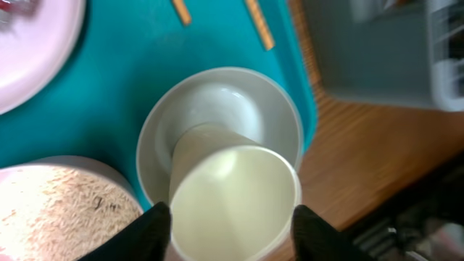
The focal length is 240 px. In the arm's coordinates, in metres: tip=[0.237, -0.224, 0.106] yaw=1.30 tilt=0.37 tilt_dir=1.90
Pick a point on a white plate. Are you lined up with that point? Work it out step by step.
White plate: pixel (38, 42)
Spot straight below the gripper: (190, 138)
Gap right in the image ≈ -0.095 m
Gap up in the image ≈ 0.073 m
Image right, in the arm's axes = (cos(yaw), sin(yaw)) = (cos(1.30), sin(1.30)) = (0.267, 0.964)
Image up, in the arm's axes = (-sin(yaw), cos(yaw)) = (-0.964, 0.267)
Move = gap right · image right + gap up · image up = -0.095 · (0.267, 0.964) + 0.073 · (-0.964, 0.267) = (-0.096, -0.072) m
Goal = tip + move = (0.237, -0.224) + (-0.096, -0.072) = (0.141, -0.296) m
Length of the move = √((-0.096)² + (-0.072)²) = 0.120 m
Lined up (within 0.02 m)? 0.120 ≥ 0.02, so no
